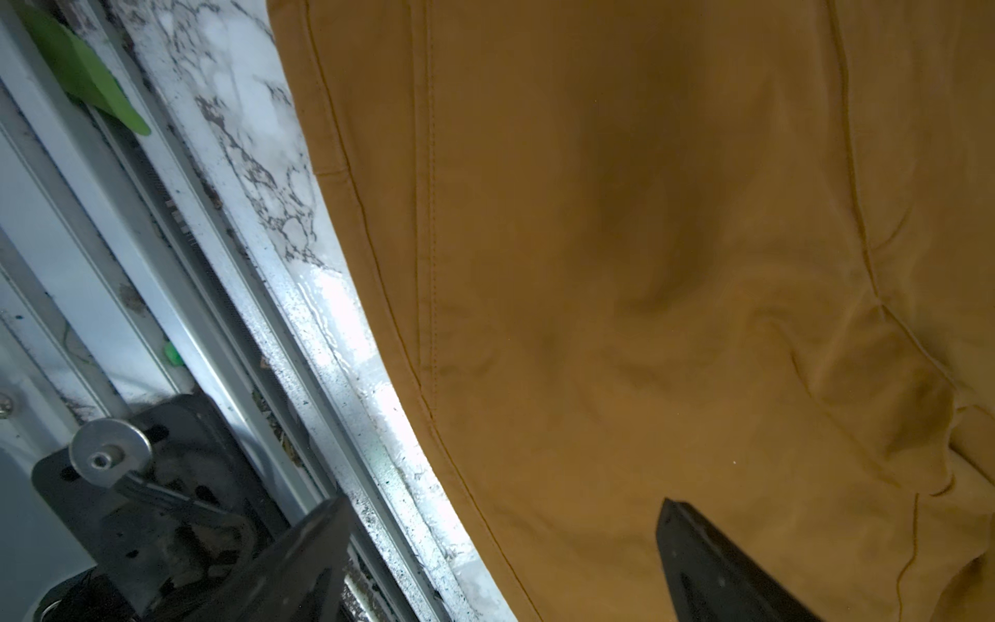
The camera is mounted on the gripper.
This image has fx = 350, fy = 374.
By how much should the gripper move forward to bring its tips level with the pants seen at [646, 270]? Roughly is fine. about 9 cm
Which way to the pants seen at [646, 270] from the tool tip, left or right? right
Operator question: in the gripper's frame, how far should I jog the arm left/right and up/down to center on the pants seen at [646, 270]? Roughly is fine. 7 cm to the right, 3 cm up
